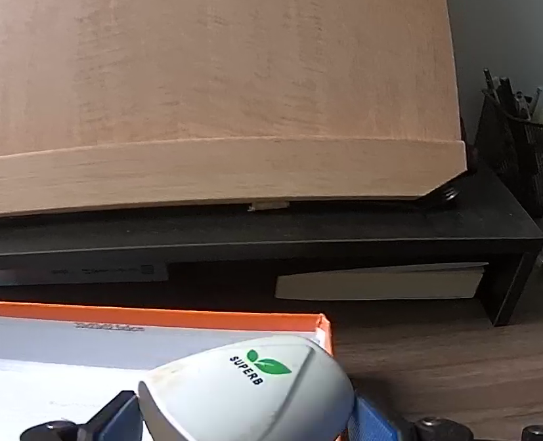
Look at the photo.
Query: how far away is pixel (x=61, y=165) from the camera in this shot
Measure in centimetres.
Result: 25.4 cm
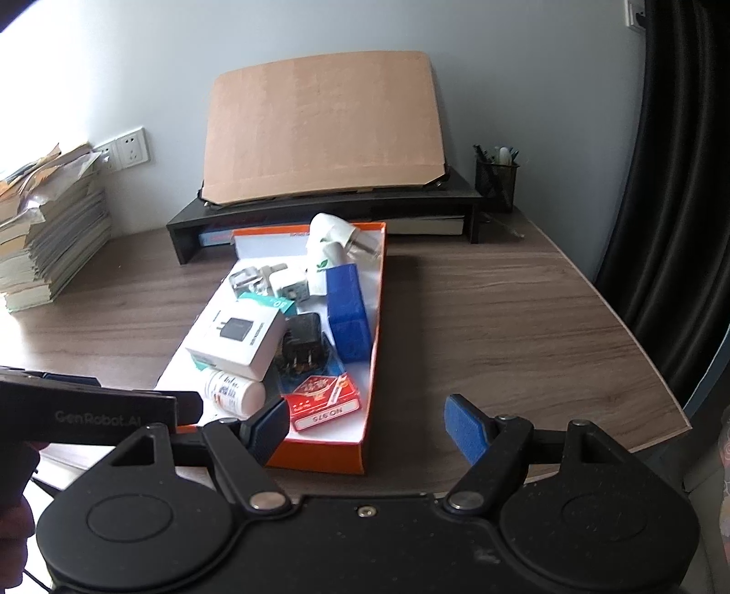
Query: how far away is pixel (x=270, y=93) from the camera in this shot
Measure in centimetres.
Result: 46.9 cm
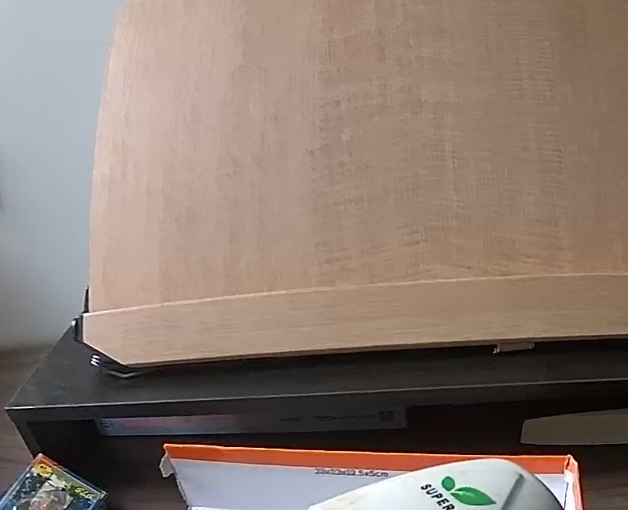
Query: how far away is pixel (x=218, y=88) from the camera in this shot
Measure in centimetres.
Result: 38.2 cm
